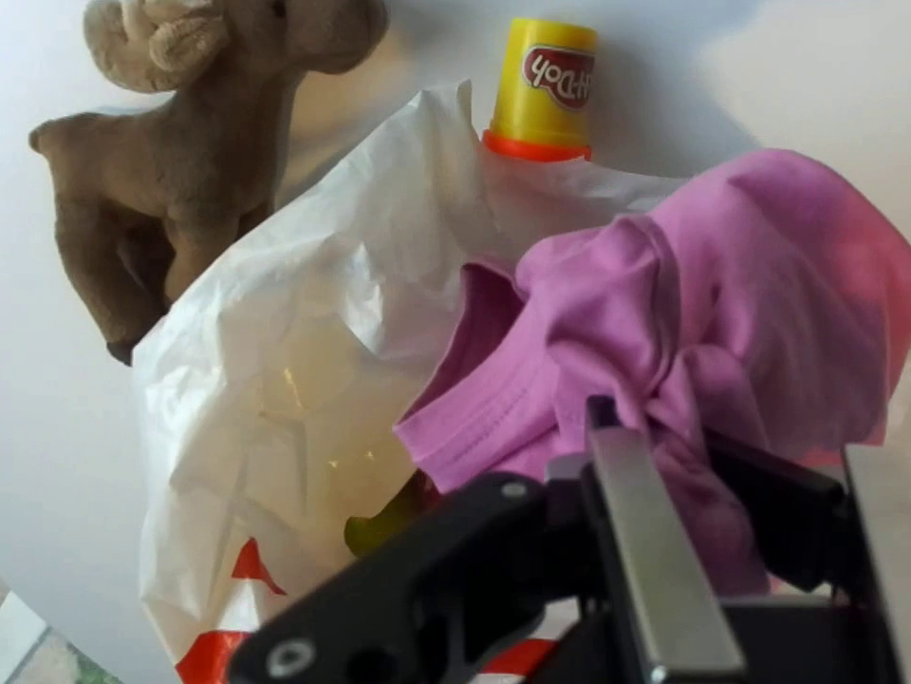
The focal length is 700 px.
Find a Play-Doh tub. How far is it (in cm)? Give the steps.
Pixel: (545, 90)
Edges: (499, 85), (589, 95)
Span in pixels = √((589 − 499)² + (95 − 85)²) = 91 px
Real span ≈ 4.0 cm
Depth = focal length × real span ÷ span in pixels = 700 × 4.0 ÷ 91 = 30.8 cm
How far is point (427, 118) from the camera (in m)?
0.281
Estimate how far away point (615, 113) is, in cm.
33.8
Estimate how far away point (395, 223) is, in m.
0.269
